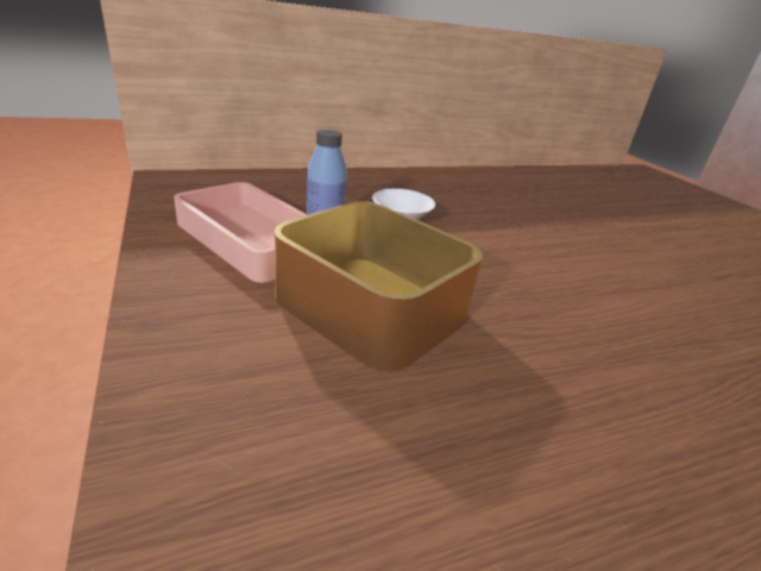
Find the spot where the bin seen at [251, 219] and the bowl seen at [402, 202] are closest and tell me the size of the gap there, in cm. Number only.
10.8
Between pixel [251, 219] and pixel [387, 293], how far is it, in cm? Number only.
32.0
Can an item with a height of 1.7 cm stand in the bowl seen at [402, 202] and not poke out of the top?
Yep
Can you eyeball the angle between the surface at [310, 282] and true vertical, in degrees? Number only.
0
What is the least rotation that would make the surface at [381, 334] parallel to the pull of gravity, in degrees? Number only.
0
